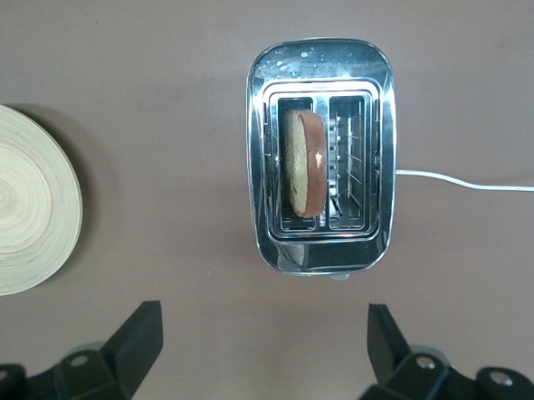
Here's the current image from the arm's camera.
Operator: What's the left/right, up/down, in/out move that gets the jaws onto the toaster at <338, 79> in cm?
Robot: 5.9 centimetres to the right, then 14.2 centimetres up, then 20.1 centimetres forward
Operator: quick check: the bread at <304, 138> left or right of the tool tip
Robot: Right
Operator: What forward distance along the tool axis separates the fingertips from the bread at <304, 138> in cm?
Robot: 16.4 centimetres
Operator: Using the camera on my hand, how far up or down is the bread at <304, 138> from where I point in cm?
Robot: 8.3 centimetres up
